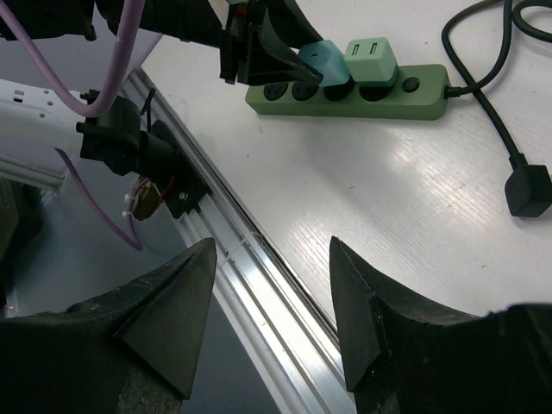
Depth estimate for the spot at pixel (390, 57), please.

31.8 cm

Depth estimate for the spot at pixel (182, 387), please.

10.2 cm

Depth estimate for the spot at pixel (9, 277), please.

71.5 cm

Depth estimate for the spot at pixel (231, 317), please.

40.1 cm

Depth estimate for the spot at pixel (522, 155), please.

27.7 cm

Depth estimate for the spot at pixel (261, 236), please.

41.4 cm

